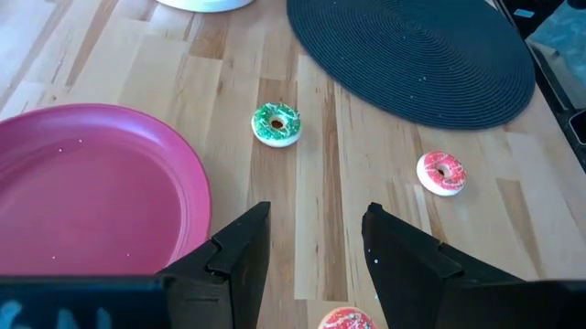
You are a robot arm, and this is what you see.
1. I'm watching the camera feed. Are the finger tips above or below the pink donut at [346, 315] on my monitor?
above
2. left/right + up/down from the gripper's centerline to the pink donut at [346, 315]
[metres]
right: 0.026m / down: 0.114m
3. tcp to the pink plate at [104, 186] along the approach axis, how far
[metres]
0.125m
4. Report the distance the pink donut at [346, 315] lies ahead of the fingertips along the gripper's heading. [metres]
0.063m
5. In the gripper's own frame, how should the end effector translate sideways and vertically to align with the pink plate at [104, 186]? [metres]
left: 0.167m / down: 0.042m
